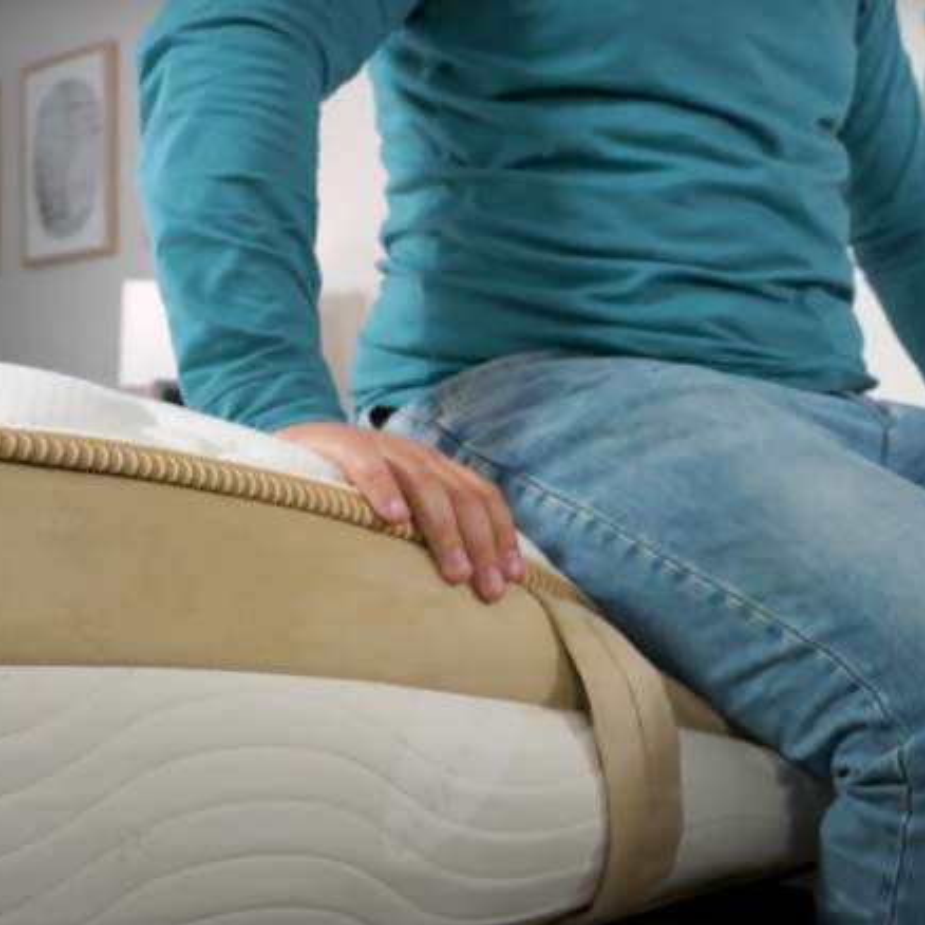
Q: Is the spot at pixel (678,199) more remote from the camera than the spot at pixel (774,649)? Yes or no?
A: yes
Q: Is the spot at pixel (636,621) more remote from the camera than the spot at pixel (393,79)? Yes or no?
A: no
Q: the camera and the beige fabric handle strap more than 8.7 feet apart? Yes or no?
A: no
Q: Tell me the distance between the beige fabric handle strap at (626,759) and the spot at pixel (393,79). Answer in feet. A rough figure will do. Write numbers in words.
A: two feet
